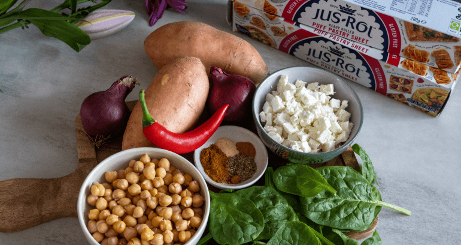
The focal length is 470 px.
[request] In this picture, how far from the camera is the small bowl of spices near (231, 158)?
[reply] about 19.8 in
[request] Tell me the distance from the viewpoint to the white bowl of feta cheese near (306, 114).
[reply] about 19.5 in
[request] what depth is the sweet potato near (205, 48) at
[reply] about 21.5 in
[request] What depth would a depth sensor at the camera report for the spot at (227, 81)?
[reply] about 20.2 in
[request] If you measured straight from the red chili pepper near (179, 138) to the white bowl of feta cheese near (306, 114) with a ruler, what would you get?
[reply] about 5.3 in
